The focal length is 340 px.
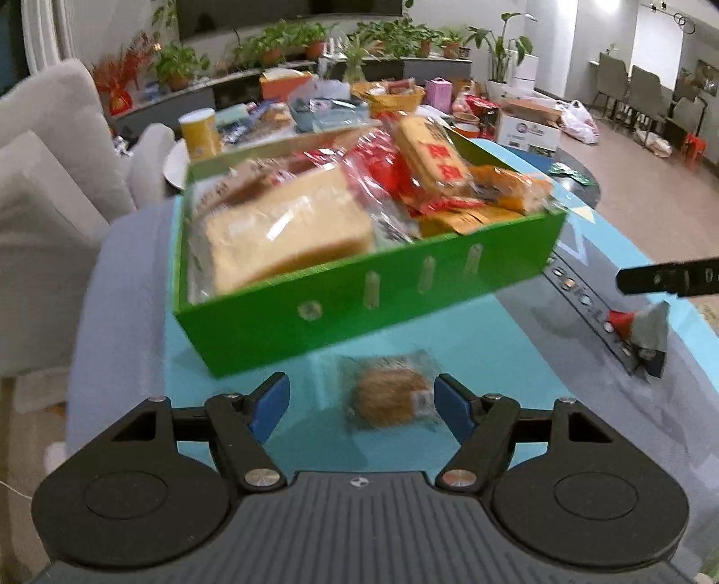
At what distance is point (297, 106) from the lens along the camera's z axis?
0.727 metres

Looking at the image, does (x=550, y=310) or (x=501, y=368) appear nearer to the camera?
(x=501, y=368)

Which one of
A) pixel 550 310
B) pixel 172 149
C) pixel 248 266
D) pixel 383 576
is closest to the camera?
pixel 383 576

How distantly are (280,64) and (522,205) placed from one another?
2.154 meters

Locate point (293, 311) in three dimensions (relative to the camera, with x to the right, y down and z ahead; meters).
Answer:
(-0.035, 0.006, 0.181)

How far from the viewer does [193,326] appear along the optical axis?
0.525 feet

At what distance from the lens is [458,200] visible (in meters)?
0.220

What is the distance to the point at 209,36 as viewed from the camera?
4.809 ft

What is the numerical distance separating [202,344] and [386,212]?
0.136m

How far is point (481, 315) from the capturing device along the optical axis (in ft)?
0.759

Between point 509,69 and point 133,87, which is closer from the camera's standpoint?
point 133,87

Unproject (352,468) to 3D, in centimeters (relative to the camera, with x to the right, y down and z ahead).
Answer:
(-0.3, 8.8, 16.2)

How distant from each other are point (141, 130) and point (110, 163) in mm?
1747

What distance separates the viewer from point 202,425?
0.086m

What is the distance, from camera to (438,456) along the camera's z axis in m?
0.165

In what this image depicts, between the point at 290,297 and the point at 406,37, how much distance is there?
2.527 metres

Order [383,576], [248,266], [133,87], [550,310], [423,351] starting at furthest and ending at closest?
[133,87] > [550,310] > [423,351] > [248,266] > [383,576]

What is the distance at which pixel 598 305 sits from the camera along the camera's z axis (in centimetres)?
23.5

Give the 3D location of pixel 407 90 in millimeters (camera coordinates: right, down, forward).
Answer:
(128, -552, 747)

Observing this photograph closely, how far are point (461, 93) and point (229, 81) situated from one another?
1.600 meters

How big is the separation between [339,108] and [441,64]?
1962 millimetres

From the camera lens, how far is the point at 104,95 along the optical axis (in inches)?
51.24

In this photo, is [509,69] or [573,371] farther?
[509,69]
